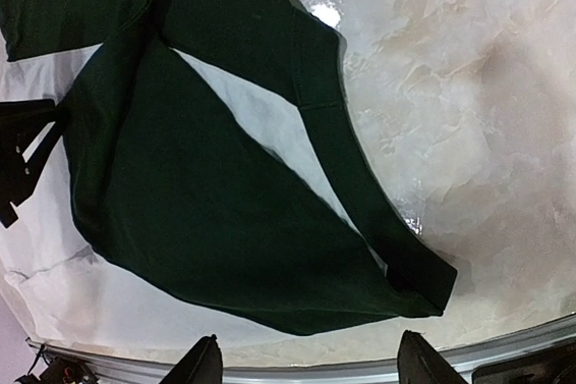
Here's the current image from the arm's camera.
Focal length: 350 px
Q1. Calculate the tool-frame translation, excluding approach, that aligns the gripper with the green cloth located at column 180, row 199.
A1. 9.1 cm to the left / 2.9 cm down

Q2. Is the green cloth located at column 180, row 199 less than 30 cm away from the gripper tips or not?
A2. yes

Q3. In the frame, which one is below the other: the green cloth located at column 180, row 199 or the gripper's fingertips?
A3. the gripper's fingertips

